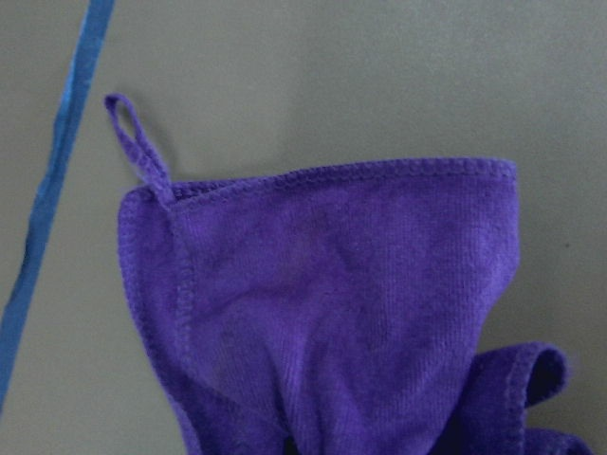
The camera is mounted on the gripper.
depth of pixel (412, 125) Maybe 17.6 centimetres.
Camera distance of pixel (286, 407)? Depth: 15.5 centimetres.
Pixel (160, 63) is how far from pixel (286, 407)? roughly 14.8 centimetres
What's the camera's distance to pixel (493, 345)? Close to 17.4 centimetres.
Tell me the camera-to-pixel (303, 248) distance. 17.0 centimetres.
